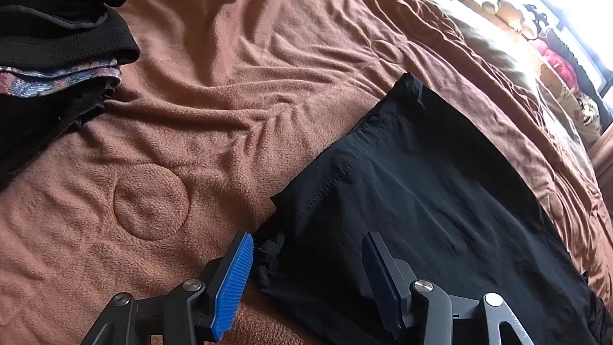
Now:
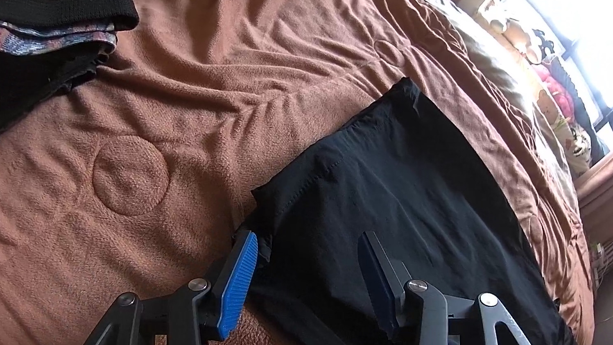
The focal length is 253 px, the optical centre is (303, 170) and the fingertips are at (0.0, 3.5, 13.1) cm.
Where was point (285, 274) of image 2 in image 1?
[312, 278]
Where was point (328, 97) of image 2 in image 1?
[334, 103]
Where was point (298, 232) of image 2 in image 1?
[321, 238]
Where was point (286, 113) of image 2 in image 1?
[295, 124]
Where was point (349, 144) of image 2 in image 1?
[361, 146]
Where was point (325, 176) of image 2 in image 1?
[342, 178]
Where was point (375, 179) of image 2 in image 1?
[390, 177]
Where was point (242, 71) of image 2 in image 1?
[247, 88]
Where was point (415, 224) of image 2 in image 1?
[434, 216]
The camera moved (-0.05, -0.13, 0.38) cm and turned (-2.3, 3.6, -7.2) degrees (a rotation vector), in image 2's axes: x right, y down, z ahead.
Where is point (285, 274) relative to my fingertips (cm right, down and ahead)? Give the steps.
Match in image 1: (312, 278)
Lens distortion: small
With the camera's turn undone = (312, 278) rotated by (2.3, -3.6, 7.2) degrees = (283, 266)
Disparity in y = 266 - 274 = -8 px, too small to triangulate
Depth by eye ≈ 12.5 cm
Right of the camera ≈ -1.0 cm
Down from the camera ≈ 5.5 cm
Offset = (right, down, depth) - fingertips = (-1.0, 5.5, 12.5) - (0.0, 3.5, 13.1) = (-1.0, 2.0, -0.6) cm
Between the fingers? maybe
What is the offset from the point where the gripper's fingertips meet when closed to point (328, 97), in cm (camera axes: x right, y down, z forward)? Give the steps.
Match in image 1: (334, 103)
Lens distortion: small
With the camera's turn undone = (334, 103) rotated by (2.3, -3.6, 7.2) degrees = (327, 96)
Disparity in x = 327 - 328 = -1 px, too small to triangulate
Depth by eye ≈ 23.0 cm
Right of the camera ≈ 2.3 cm
Down from the camera ≈ -6.9 cm
Offset = (right, down, depth) - fingertips = (2.3, -6.9, 23.0) - (0.0, 3.5, 13.1) = (2.3, -10.4, 9.9) cm
Between the fingers? no
